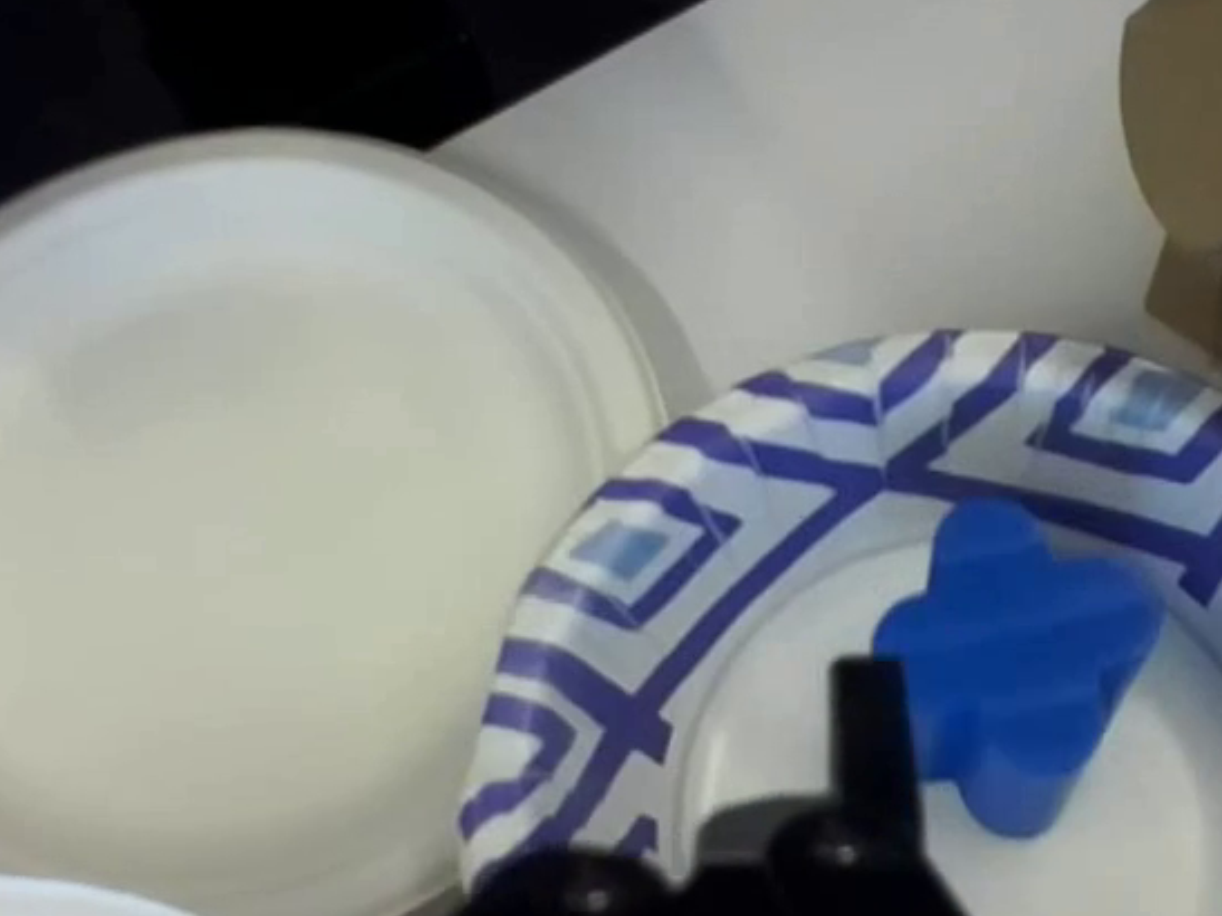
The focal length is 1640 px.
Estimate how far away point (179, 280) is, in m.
0.30
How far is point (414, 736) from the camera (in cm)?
27.5
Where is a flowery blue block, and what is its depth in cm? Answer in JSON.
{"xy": [1017, 662], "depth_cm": 23.1}
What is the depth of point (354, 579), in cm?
28.5
